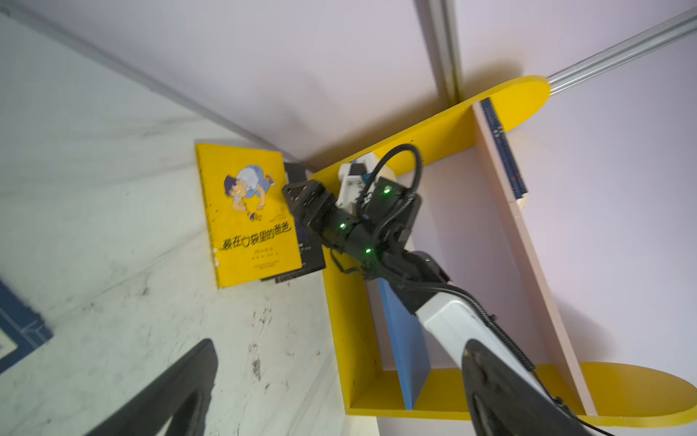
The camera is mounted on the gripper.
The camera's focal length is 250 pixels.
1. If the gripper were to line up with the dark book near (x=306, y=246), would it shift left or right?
I'm going with left.
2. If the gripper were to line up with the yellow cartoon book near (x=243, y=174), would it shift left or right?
I'm going with left.
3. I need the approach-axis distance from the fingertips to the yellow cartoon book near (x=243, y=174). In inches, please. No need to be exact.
The yellow cartoon book near (x=243, y=174) is 13in ahead.
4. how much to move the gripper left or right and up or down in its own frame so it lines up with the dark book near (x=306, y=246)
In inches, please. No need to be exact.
It's 3in left and 7in down in the gripper's frame.
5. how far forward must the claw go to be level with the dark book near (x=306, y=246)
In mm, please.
That'd be 350mm.
